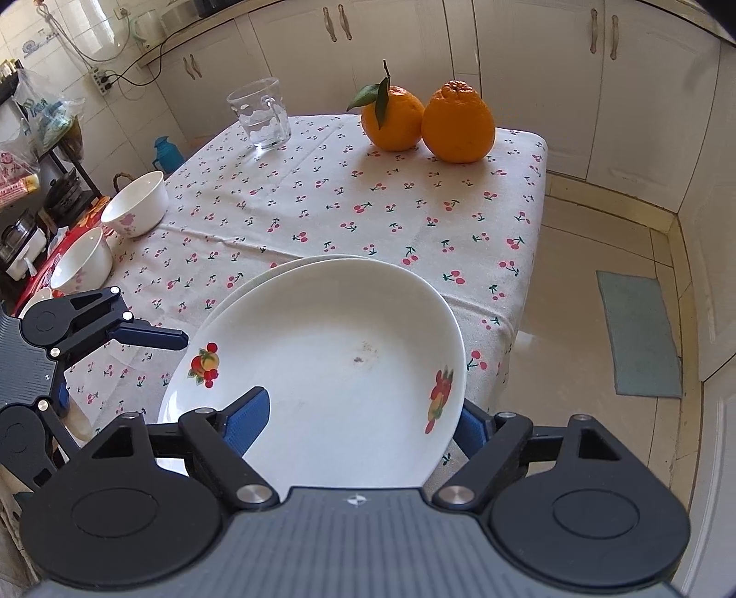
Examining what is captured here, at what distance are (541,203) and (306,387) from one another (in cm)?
28.9

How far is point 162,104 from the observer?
1.45m

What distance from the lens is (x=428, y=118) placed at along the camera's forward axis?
0.31 metres

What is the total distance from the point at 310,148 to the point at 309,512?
0.46 m

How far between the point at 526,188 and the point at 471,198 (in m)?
0.06

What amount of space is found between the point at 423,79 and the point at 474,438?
3.831 ft

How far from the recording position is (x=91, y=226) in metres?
0.57

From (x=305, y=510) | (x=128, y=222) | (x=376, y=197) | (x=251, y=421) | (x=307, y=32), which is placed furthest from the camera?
(x=307, y=32)

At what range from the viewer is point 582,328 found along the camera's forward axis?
75.4 centimetres

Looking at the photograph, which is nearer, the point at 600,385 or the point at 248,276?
the point at 248,276

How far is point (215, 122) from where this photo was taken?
4.930 ft

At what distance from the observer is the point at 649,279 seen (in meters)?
0.76

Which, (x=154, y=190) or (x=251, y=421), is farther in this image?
(x=154, y=190)

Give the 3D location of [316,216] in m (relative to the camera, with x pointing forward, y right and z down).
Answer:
(0.334, -0.040, -0.100)

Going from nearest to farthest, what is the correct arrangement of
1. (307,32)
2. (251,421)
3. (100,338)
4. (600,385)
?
1. (251,421)
2. (100,338)
3. (600,385)
4. (307,32)

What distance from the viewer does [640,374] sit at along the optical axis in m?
0.64

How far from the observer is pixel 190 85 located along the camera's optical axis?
1313 millimetres

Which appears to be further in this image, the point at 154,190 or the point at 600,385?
the point at 600,385

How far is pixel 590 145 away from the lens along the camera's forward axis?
795 mm

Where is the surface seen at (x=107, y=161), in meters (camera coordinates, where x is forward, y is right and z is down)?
(1.329, -1.323, -0.822)

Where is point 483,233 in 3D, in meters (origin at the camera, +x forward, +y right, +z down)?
(0.275, 0.109, -0.071)

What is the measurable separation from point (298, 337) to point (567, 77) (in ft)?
3.47
